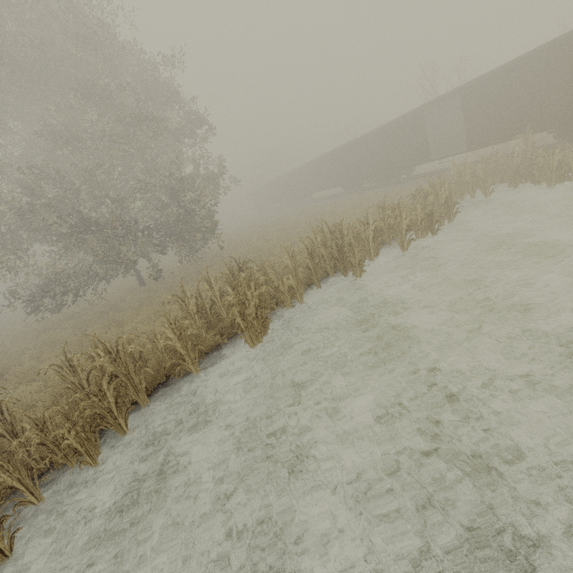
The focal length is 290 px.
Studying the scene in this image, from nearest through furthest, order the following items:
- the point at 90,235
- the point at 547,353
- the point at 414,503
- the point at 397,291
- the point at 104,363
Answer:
the point at 414,503
the point at 547,353
the point at 104,363
the point at 397,291
the point at 90,235

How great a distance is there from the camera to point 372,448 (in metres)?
4.30

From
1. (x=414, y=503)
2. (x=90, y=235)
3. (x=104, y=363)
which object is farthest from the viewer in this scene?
(x=90, y=235)

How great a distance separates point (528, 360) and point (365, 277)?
539 centimetres

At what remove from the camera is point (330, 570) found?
3.13 meters

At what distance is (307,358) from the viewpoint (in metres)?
6.80

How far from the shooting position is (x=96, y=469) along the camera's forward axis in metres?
5.44

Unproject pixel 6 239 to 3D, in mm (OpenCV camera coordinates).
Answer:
(-15228, -2558, 15594)

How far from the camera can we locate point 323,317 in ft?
27.2

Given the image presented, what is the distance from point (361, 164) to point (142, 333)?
24417 millimetres

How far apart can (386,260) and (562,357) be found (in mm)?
6468

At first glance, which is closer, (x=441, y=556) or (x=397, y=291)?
(x=441, y=556)

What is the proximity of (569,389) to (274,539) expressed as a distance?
466cm

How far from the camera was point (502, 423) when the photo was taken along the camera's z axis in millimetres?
4055

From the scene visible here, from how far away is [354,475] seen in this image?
4000 millimetres

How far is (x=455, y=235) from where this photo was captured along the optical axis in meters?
10.9

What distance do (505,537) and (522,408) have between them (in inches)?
73.7

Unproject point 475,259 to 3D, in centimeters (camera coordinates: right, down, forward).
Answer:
(580, -84, 877)

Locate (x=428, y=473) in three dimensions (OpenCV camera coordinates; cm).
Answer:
(186, 244, 375)

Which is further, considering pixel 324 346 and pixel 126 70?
pixel 126 70

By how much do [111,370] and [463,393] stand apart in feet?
21.9

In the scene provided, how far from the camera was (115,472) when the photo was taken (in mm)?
5230

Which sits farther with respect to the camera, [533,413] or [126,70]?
[126,70]
